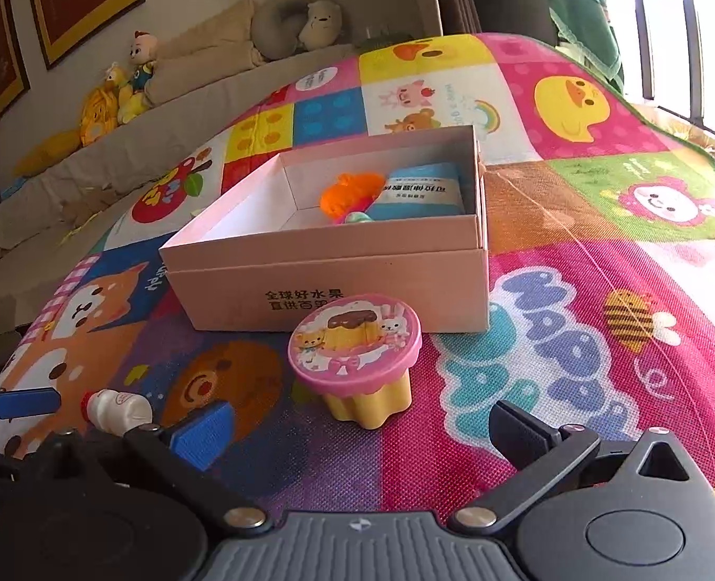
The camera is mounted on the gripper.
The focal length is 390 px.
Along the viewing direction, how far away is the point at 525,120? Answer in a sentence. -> The camera sees the point at 525,120 at a depth of 44.4 centimetres.
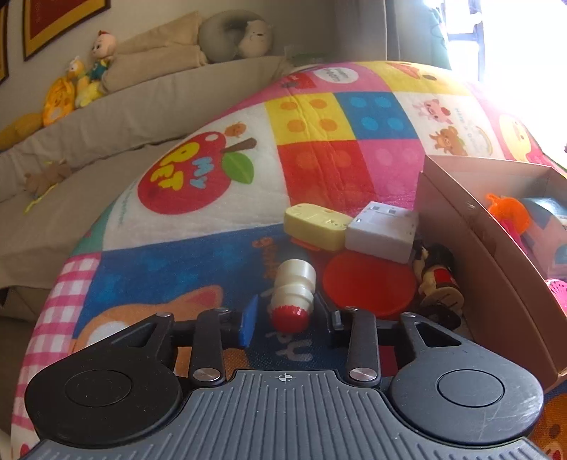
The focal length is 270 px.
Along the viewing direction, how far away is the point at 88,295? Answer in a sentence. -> The camera sees the point at 88,295 at a depth of 18.2 centimetres.
